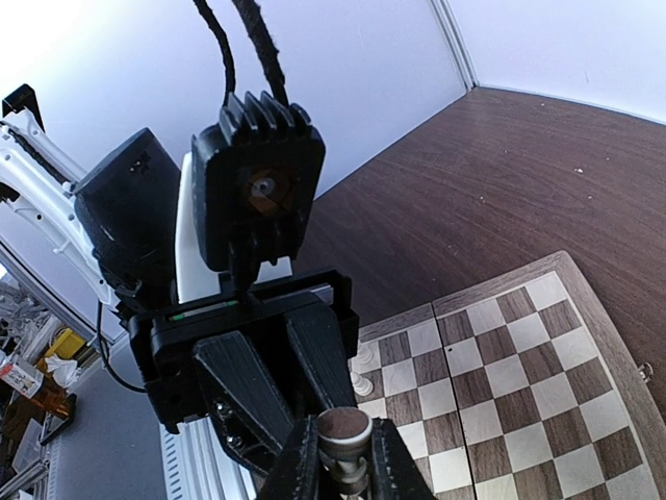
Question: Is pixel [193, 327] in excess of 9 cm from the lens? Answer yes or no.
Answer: yes

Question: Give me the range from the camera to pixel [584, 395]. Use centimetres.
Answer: 19.6 cm

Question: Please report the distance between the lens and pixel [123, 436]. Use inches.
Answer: 16.5 in

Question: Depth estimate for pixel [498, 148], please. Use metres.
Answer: 0.489 m

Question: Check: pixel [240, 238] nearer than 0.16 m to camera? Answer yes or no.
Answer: yes

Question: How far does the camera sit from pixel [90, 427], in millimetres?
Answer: 473 mm

